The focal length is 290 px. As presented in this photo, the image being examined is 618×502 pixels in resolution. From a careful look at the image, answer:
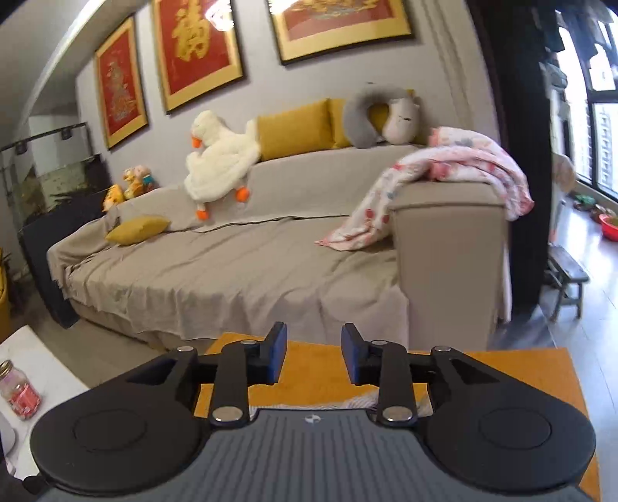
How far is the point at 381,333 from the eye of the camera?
639mm

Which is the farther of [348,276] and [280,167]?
[280,167]

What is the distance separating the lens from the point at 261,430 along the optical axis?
5.0 cm

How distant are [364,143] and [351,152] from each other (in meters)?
0.068

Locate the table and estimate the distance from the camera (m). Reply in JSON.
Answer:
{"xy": [320, 371], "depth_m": 0.354}

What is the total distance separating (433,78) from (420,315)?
1.078 meters

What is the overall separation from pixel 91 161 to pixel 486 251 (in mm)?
2967

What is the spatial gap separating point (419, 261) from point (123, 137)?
2388 mm

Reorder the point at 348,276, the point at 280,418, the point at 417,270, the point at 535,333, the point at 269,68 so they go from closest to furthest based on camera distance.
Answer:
the point at 280,418 < the point at 417,270 < the point at 348,276 < the point at 535,333 < the point at 269,68

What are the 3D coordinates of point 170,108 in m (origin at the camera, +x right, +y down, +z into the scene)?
(-0.945, -1.027, 1.550)

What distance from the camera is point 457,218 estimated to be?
506mm

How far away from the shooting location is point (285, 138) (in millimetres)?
1313

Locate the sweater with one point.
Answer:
(347, 403)

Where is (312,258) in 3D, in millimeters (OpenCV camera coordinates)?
(0, -14, 845)

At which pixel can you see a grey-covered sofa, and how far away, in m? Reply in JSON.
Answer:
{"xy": [231, 263], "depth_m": 0.937}

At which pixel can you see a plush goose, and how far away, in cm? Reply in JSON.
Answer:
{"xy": [220, 154], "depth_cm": 141.6}

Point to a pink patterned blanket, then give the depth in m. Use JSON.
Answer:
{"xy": [444, 173], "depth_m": 0.574}

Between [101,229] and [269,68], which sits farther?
[101,229]

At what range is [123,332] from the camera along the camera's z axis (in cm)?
130.5

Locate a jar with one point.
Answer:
[19, 394]

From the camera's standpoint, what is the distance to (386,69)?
1.086 meters

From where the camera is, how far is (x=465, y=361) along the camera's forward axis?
7.5 centimetres

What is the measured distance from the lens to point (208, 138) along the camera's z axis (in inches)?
58.21
